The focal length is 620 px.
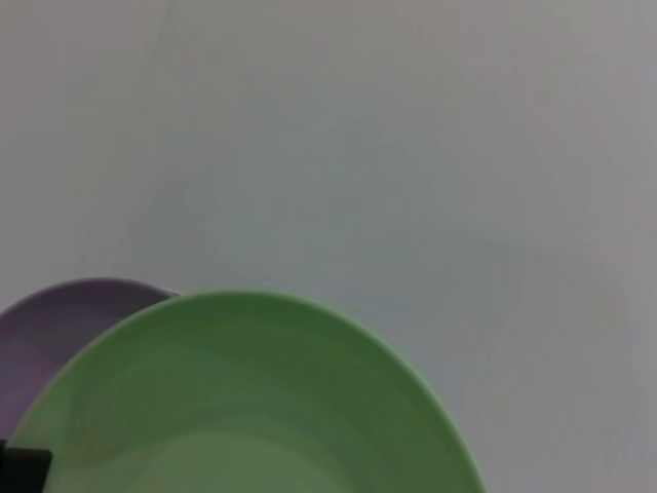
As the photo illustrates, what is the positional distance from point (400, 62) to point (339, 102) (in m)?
0.063

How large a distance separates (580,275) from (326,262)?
0.204m

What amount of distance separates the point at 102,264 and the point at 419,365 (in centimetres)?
28.4

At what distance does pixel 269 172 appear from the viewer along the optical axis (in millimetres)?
540

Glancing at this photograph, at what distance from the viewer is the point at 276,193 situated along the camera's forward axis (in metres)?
0.536

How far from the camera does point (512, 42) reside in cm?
53.0

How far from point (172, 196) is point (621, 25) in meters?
0.404

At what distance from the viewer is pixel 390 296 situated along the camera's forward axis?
1.683ft

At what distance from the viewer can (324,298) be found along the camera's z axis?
1.696 feet

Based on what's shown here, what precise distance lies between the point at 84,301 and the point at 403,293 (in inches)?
9.63

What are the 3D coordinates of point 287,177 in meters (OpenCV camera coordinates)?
(-0.041, -0.061, 0.537)

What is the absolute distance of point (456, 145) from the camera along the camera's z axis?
52.4 centimetres

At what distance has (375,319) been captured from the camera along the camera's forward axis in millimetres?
511

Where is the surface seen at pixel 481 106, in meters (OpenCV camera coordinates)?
(0.123, -0.119, 0.526)

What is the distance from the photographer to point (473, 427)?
49.3 centimetres

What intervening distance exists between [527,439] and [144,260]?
0.347 meters

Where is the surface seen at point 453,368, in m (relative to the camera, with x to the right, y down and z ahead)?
(0.095, 0.097, 0.501)

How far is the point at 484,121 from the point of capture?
52.4 centimetres
